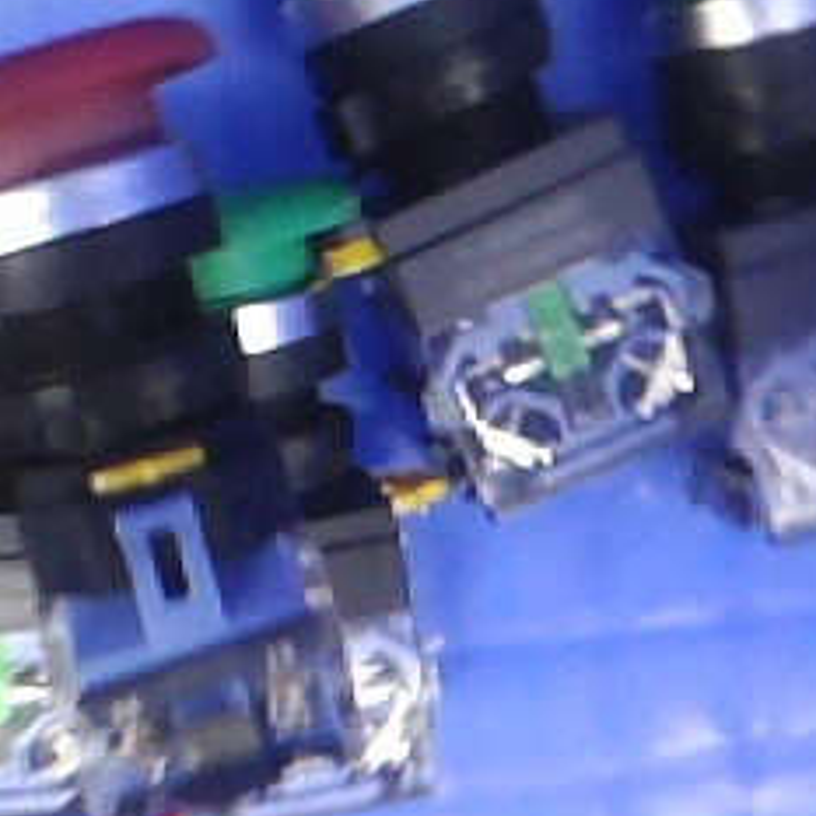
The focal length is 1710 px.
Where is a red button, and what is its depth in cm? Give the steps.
Pixel: (33, 113)
Opposite edges: (23, 49), (59, 170)
Apparent span = √((59 − 23)² + (170 − 49)²) = 126 px
Physical span ≈ 1.2 cm
Depth = focal length × physical span / apparent span = 1710 × 1.2 / 126 = 16.3 cm
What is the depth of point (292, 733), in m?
0.177
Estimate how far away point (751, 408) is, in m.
0.214
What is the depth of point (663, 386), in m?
0.212
